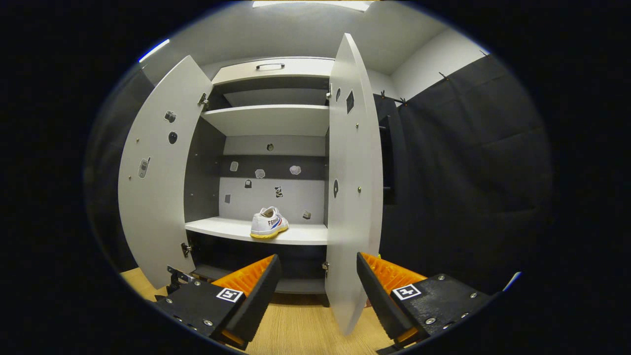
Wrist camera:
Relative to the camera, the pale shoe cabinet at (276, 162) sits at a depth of 27.1 in.
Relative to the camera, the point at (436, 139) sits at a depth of 29.3 in.
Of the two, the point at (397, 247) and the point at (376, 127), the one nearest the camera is the point at (376, 127).
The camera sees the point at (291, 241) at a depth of 16.1 in.
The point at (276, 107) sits 17.6 in from the camera.
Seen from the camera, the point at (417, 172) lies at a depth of 35.1 in.
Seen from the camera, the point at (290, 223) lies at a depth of 26.3 in.
